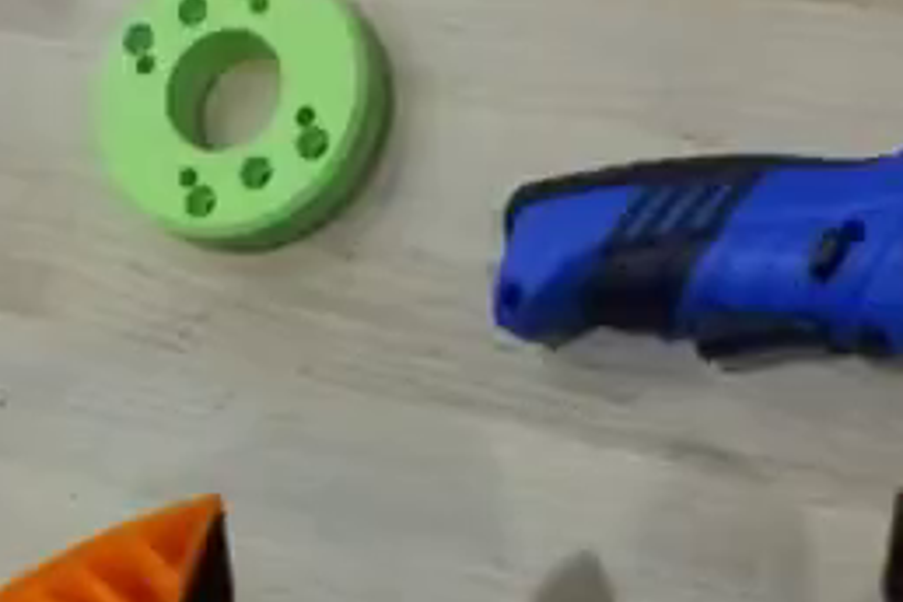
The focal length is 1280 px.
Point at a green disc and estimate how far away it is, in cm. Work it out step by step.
Pixel: (229, 12)
Endpoints: (140, 206), (345, 1)
Apparent size = sqrt((345 - 140)^2 + (206 - 1)^2) = 290 px
Real size ≈ 8.6 cm
Distance = focal length * real size / apparent size = 1280 * 8.6 / 290 = 38.0 cm
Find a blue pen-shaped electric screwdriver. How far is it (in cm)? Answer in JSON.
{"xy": [901, 253], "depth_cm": 30.6}
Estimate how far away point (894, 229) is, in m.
0.307
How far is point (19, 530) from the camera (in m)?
0.403
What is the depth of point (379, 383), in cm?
38.0
